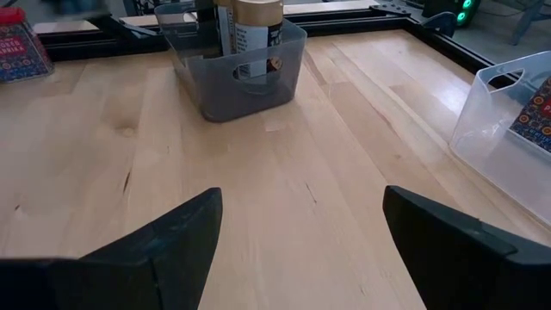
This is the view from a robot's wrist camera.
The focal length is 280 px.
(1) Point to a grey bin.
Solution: <237, 70>
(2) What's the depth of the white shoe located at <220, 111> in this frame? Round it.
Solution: I don't see any white shoe in this image.
